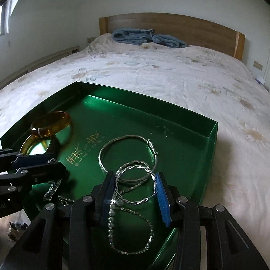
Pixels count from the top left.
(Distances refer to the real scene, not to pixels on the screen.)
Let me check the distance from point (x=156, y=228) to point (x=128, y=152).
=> Close to 9.4 cm.
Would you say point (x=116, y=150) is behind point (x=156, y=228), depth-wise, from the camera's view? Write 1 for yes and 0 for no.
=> 1
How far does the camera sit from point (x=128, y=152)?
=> Looks like 15.7 cm.
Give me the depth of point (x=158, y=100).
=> About 18.7 cm from the camera.
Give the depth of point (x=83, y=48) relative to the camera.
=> Close to 158.4 cm.
